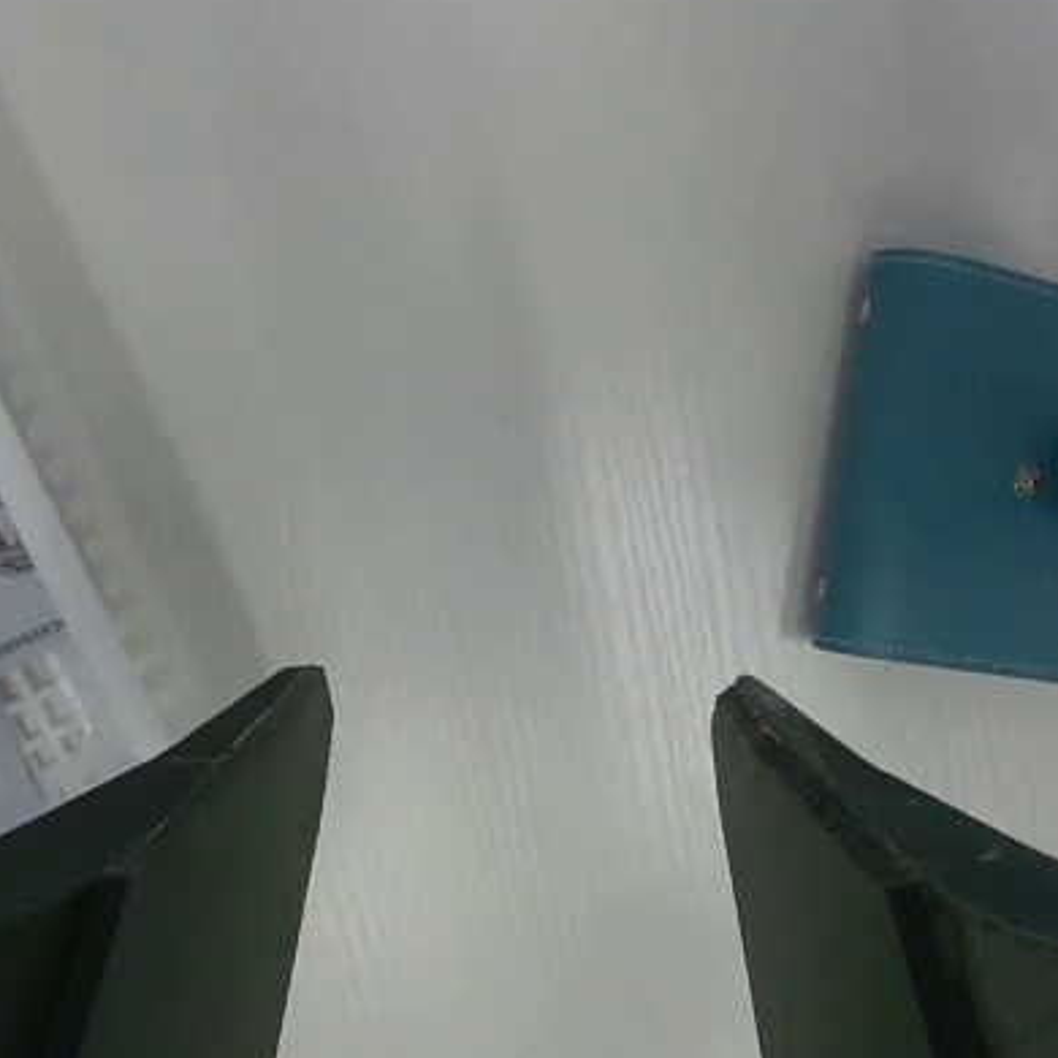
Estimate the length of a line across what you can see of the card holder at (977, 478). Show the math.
Actual size ~ 10.3 cm
Edges: (956, 669), (1009, 271)
Size in the image = sqrt((1009 - 956)**2 + (669 - 271)**2) = 402 px
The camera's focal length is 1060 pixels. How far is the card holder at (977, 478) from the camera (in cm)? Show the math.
Depth = focal length * actual size / size in the image = 1060 * 10.3 / 402 = 27.2 cm
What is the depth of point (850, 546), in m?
0.271
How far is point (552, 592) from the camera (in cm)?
26.9
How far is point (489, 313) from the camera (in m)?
0.260
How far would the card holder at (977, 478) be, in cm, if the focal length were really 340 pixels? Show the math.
Depth = focal length * actual size / size in the image = 340 * 10.3 / 402 = 8.7 cm
